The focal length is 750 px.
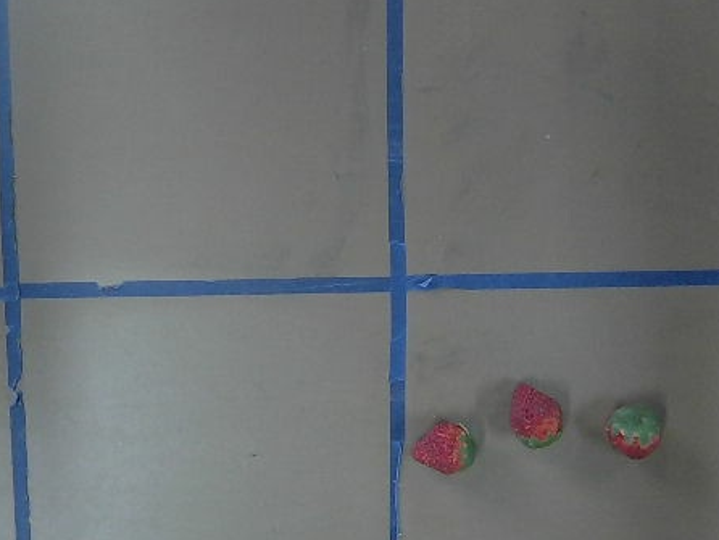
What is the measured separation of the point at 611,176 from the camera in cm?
47.9

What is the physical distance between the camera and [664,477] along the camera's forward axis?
0.489 metres

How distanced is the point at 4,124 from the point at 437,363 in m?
0.308

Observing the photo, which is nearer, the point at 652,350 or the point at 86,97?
the point at 86,97

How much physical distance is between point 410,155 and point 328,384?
152 mm

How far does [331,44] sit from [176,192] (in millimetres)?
131

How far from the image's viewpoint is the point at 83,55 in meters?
0.454

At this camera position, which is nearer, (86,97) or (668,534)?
(86,97)

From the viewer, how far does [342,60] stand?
46.5 centimetres

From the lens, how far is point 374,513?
477mm

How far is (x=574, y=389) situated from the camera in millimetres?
483

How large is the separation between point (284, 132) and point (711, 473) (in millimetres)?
348

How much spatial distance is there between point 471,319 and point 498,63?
158 millimetres

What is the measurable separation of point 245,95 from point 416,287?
15.8cm

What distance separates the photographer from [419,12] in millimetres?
467

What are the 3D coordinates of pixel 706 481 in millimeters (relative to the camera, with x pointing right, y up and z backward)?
(223, -136, -491)

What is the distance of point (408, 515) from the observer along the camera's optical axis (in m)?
0.478

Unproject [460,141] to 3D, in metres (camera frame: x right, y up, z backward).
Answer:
(0.061, 0.079, -0.472)

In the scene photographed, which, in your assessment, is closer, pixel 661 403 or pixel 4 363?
pixel 4 363

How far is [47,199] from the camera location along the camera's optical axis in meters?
0.456

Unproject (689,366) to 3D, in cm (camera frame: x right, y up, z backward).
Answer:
(20.8, -6.2, -48.7)
